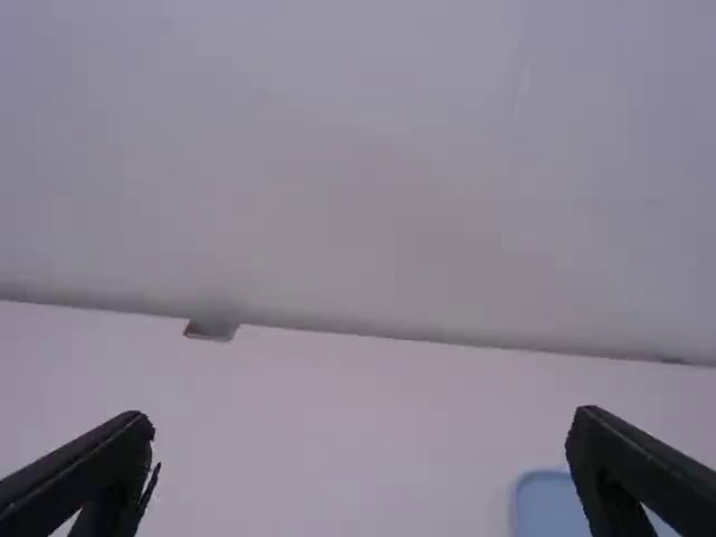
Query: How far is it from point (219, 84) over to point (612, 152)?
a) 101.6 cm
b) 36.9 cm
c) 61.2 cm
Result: b
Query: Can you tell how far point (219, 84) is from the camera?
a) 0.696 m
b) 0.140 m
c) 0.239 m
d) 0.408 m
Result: d
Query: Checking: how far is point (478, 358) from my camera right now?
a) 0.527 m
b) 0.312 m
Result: a
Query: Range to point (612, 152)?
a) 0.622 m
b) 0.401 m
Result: b
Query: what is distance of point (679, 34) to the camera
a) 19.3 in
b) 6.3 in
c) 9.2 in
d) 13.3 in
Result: d
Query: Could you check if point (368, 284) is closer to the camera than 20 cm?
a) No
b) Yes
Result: a
